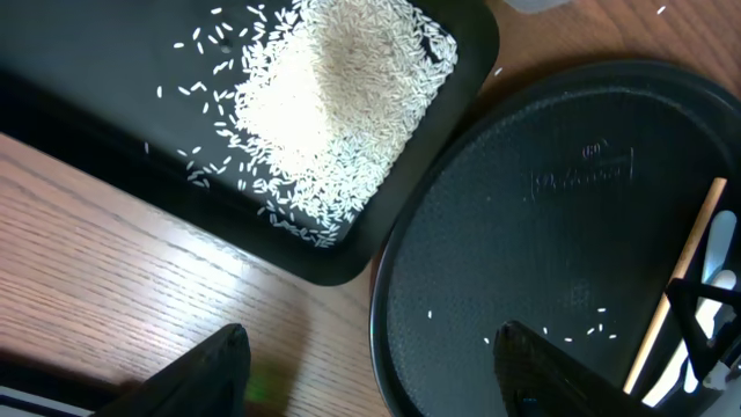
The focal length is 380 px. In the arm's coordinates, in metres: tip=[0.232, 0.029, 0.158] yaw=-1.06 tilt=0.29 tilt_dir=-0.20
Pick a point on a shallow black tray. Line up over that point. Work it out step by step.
Shallow black tray: at (88, 59)
Where the gripper would land: (324, 201)
Error right in the picture ≈ -0.132 m
Error up in the picture ≈ 0.086 m
Picture right, in the arm's axes = (cos(yaw), sin(yaw)) = (cos(-1.06), sin(-1.06)) = (0.489, -0.872)
Picture up, in the arm's axes = (-sin(yaw), cos(yaw)) = (0.872, 0.489)
Move = error right × picture right + error up × picture up = -0.132 × (0.489, -0.872) + 0.086 × (0.872, 0.489) = (0.010, 0.157) m
Goal = tip + move = (0.232, 0.029) + (0.010, 0.157) = (0.242, 0.186) m
Length of the move = √(0.010² + 0.157²) = 0.157 m
Lined up before the move (within 0.02 m)? 0.157 ≥ 0.02, so no
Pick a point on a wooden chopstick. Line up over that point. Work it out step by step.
Wooden chopstick: at (719, 183)
Where the gripper would land: (324, 201)
Error right in the picture ≈ 0.324 m
Error up in the picture ≈ 0.005 m
Picture right, in the arm's axes = (cos(yaw), sin(yaw)) = (cos(-1.06), sin(-1.06)) = (0.489, -0.872)
Picture up, in the arm's axes = (-sin(yaw), cos(yaw)) = (0.872, 0.489)
Move = error right × picture right + error up × picture up = 0.324 × (0.489, -0.872) + 0.005 × (0.872, 0.489) = (0.163, -0.280) m
Goal = tip + move = (0.232, 0.029) + (0.163, -0.280) = (0.395, -0.251) m
Length of the move = √(0.163² + (-0.280)²) = 0.324 m
Lined up before the move (within 0.02 m)? 0.324 ≥ 0.02, so no
